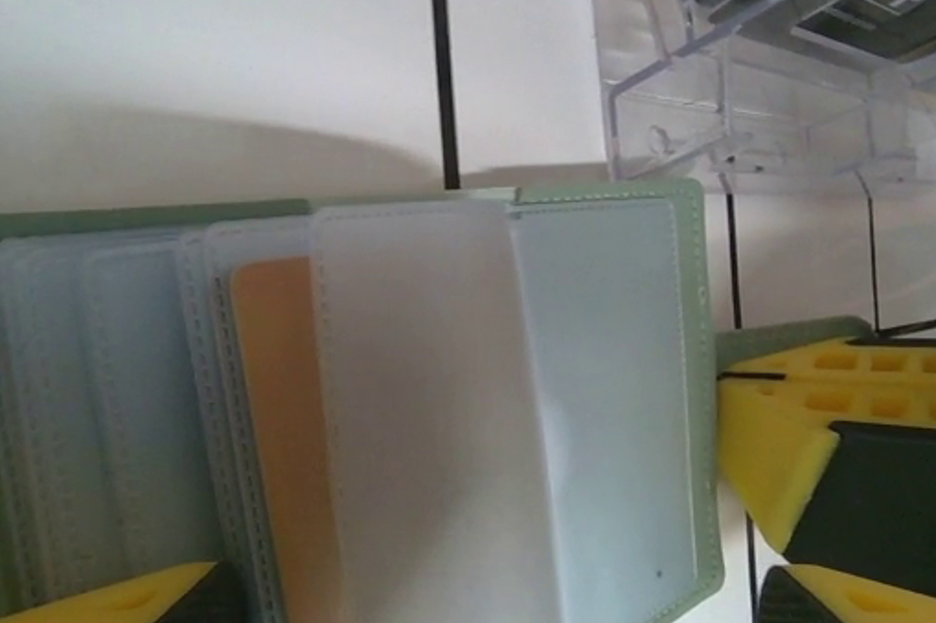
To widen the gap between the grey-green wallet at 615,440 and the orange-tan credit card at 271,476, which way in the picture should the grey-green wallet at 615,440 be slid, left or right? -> Right.
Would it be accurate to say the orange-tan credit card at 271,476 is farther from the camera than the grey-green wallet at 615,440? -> No.
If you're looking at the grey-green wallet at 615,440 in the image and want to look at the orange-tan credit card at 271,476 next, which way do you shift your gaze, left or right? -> Left.
